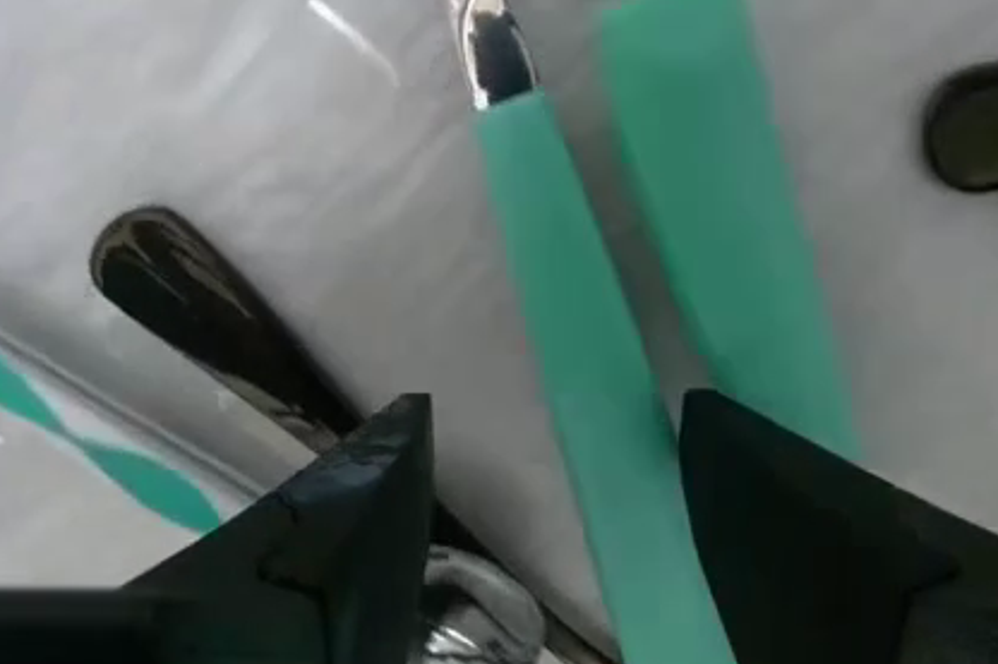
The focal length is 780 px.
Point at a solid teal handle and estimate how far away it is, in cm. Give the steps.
Location: (576, 375)
Edge pixels: (554, 431), (658, 400)
Apparent size = √((658 - 554)² + (431 - 400)²) = 109 px
Real size ≈ 1.5 cm
Depth = focal length × real size / apparent size = 780 × 1.5 / 109 = 10.7 cm
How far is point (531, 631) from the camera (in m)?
0.118
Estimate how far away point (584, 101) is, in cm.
10.8
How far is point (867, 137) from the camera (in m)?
0.109
